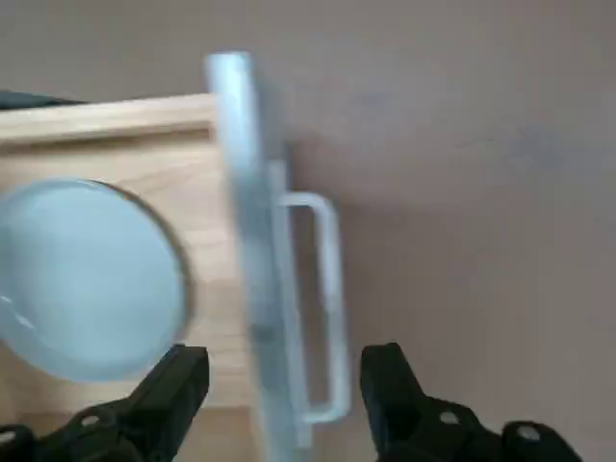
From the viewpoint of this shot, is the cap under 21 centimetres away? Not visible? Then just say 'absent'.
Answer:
absent
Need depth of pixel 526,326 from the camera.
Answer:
approximately 51.4 centimetres
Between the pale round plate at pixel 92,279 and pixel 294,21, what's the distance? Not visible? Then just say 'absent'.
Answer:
approximately 35.2 centimetres
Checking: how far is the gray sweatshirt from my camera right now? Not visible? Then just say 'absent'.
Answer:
absent
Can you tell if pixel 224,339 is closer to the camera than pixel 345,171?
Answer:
yes
